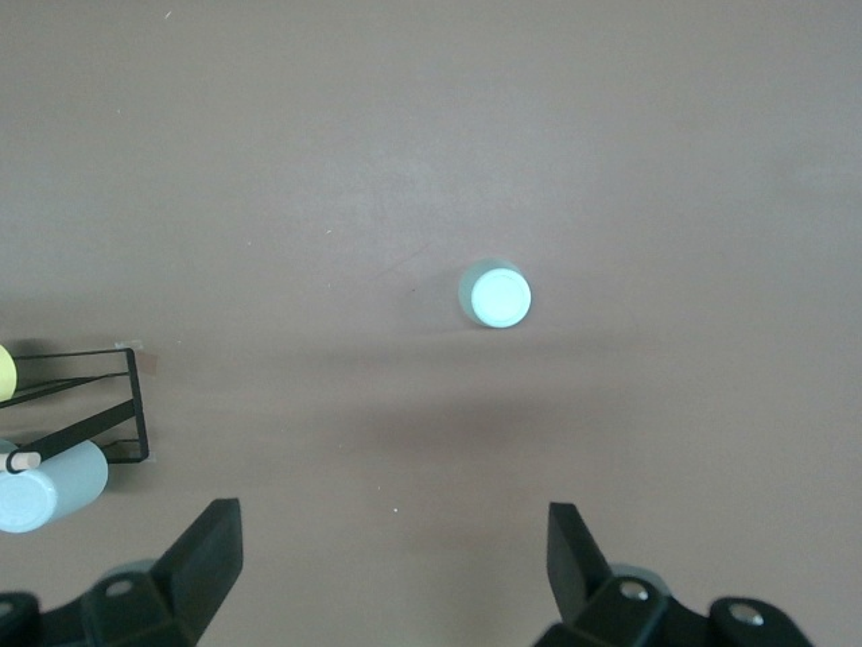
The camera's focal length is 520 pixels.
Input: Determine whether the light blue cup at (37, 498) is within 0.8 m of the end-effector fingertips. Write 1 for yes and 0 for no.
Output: 1
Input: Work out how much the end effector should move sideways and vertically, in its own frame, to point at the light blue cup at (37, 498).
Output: left 0.326 m; down 0.119 m
